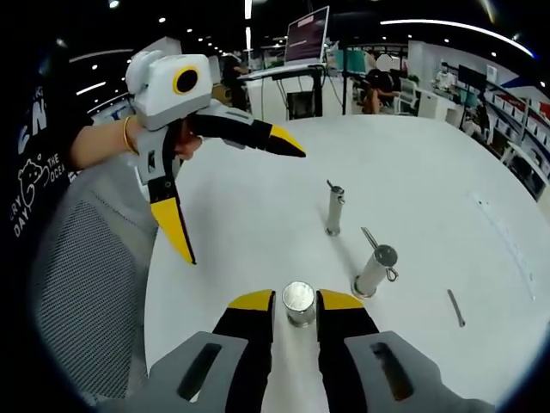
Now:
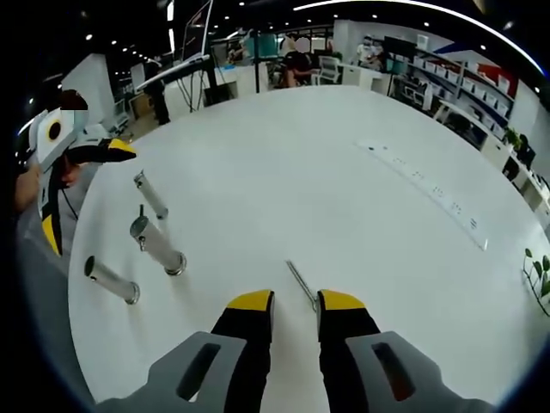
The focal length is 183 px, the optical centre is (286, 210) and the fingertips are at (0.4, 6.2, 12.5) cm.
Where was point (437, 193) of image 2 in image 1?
[515, 249]
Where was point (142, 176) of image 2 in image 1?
[338, 189]
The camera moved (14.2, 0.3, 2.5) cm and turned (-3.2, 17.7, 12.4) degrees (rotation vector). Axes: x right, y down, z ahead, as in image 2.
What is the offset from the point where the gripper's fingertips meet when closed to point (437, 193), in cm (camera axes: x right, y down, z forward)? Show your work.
In image 1: (515, 249)
Lens distortion: too large to triangulate
Estimated depth ≈ 21.3 cm
Right of the camera ≈ 23.9 cm
Down from the camera ≈ -2.7 cm
Offset = (right, down, depth) - fingertips = (23.9, -2.7, 21.3) - (0.4, 6.2, 12.5) = (23.5, -8.9, 8.8) cm
Is that point where the fingertips would close? no
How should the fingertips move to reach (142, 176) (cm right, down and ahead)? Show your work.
In image 1: (338, 189)
Lens distortion: too large to triangulate
Estimated depth ≈ 14.4 cm
Right of the camera ≈ -15.1 cm
Down from the camera ≈ -3.5 cm
Offset = (right, down, depth) - fingertips = (-15.1, -3.5, 14.4) - (0.4, 6.2, 12.5) = (-15.5, -9.7, 1.9) cm
Is that point where the fingertips would close? no
